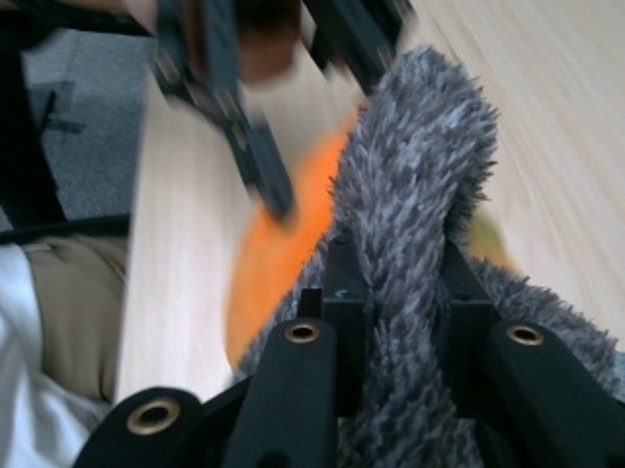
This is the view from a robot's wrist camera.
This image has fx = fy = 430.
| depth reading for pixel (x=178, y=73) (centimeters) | 14.7 |
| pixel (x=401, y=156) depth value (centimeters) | 8.6 |
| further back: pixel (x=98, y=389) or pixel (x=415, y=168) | pixel (x=98, y=389) |
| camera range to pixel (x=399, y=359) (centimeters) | 7.2 |
